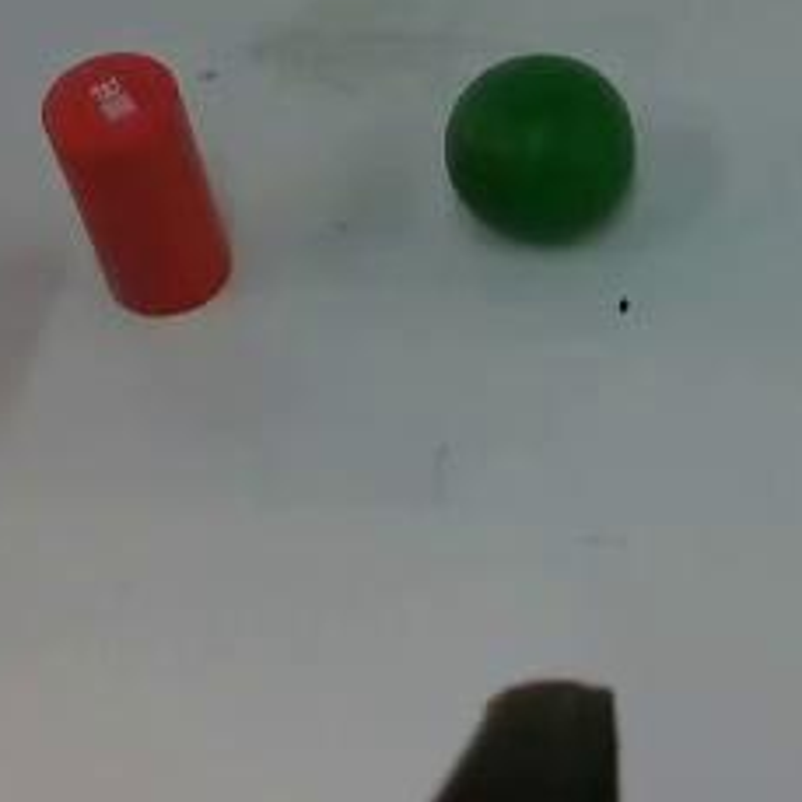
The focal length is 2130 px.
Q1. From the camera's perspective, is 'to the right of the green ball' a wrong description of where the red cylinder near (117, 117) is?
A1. yes

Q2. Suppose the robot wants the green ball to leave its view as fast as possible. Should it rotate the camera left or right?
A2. left

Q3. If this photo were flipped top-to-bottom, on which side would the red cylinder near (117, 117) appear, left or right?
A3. left

